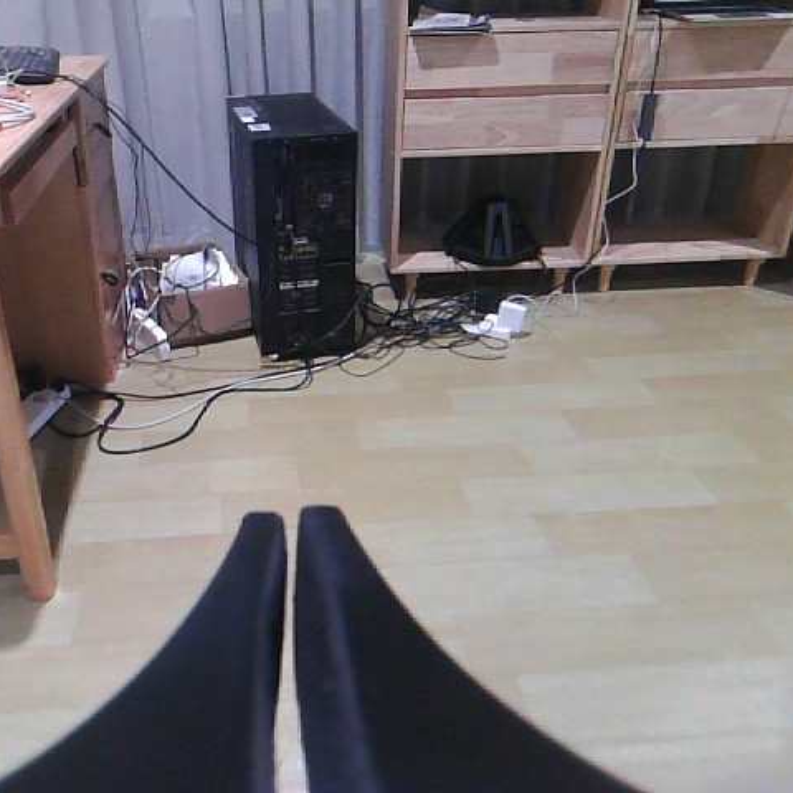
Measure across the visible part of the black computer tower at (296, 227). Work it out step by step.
Actual span ≈ 72.2 cm
Edge pixels: (291, 94), (302, 356)
Span in the image = √((302 - 291)² + (356 - 94)²) = 262 px
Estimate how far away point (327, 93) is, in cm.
255.9
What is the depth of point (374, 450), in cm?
177.5
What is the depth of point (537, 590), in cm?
138.8
